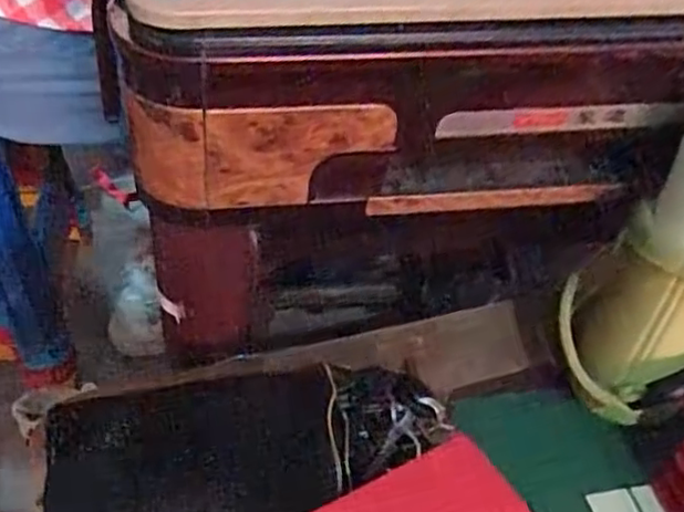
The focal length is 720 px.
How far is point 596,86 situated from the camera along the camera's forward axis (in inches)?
16.06

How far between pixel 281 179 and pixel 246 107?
54 millimetres

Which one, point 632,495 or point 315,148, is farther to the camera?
point 632,495

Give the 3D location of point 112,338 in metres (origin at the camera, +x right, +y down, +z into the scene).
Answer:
(-0.337, 0.121, 1.006)

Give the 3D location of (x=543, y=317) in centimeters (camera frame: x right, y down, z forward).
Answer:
(14.7, 4.8, 56.1)

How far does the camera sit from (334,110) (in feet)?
1.251

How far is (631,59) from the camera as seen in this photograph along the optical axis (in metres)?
0.402

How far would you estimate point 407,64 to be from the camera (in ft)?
1.227

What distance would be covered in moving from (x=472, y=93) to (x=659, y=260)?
0.482 feet

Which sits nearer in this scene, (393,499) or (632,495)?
(393,499)

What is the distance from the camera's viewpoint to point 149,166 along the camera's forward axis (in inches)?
15.88

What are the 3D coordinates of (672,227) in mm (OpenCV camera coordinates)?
(176, -14, 424)

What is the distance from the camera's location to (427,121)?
0.398m

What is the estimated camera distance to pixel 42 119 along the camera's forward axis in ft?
2.313

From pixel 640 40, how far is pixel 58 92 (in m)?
0.511

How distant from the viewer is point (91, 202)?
1305mm

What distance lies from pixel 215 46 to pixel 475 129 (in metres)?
0.149

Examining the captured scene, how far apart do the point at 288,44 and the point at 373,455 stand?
0.863 feet

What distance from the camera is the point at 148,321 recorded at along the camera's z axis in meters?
1.036

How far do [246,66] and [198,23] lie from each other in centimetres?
3.0
